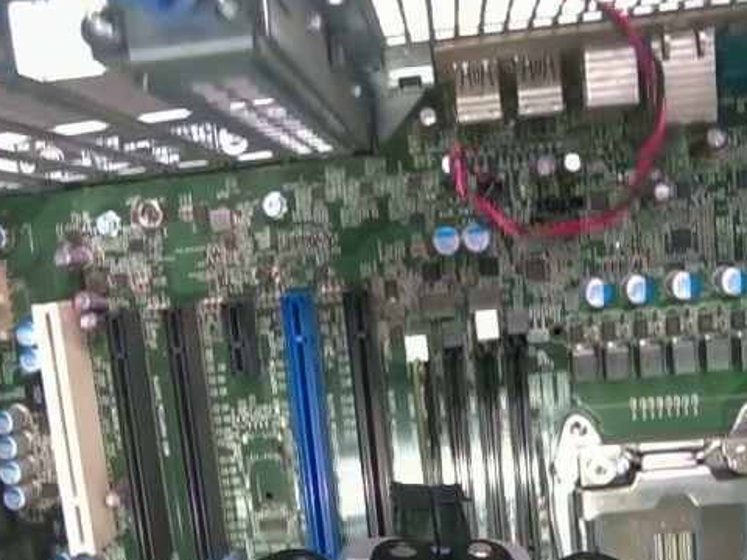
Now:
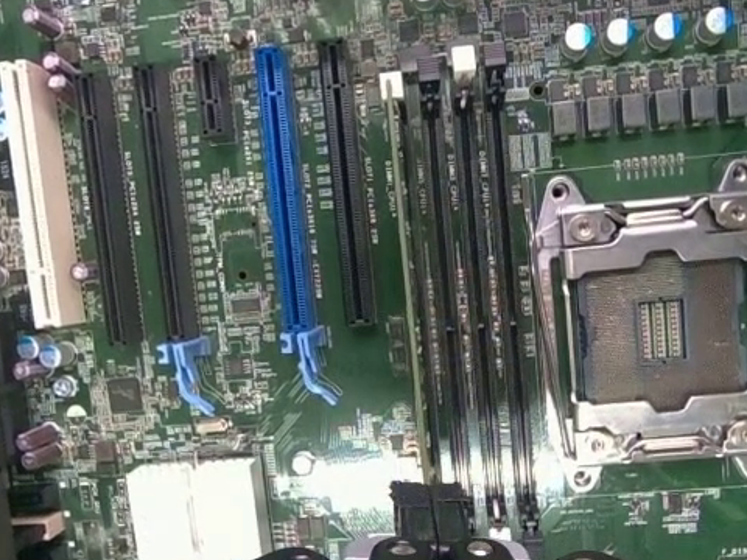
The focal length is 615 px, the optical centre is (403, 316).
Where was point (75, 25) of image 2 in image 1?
[104, 255]
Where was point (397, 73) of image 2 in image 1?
[421, 333]
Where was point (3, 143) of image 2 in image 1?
[36, 374]
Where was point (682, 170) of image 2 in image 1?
[696, 411]
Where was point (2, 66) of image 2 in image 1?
[35, 307]
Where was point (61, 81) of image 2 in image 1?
[92, 320]
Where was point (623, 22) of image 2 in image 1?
[642, 281]
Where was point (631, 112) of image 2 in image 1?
[648, 364]
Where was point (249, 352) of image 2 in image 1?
out of view
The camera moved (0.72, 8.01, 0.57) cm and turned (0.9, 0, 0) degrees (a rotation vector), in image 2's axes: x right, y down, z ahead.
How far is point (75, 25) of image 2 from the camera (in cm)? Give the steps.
Same point in image 1: (104, 255)
Lens distortion: small
Without the rotation = (104, 255) rotated by (-0.9, 0, 0) degrees = (104, 265)
Parallax in y = 265 − 25 = 240 px
Pixels from centre = 265 − 316 = -51 px
Depth = (focal length × move down − pixels from centre × move ahead) / parallax = (615 × 8.01 − (-51) × 0.57) / 240 = (4926.15 − (-29.07)) / 240 = 4955.22 / 240 = 20.6 cm
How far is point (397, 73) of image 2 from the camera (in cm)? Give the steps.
Same point in image 1: (421, 333)
Lens distortion: small
Without the rotation = (421, 333) rotated by (-0.9, 0, 0) degrees = (421, 343)
Parallax in y = 343 − 73 = 270 px
Pixels from centre = 343 − 316 = 27 px
Depth = (focal length × move down − pixels from centre × move ahead) / parallax = (615 × 8.01 − 27 × 0.57) / 270 = (4926.15 − 15.39) / 270 = 4910.76 / 270 = 18.2 cm
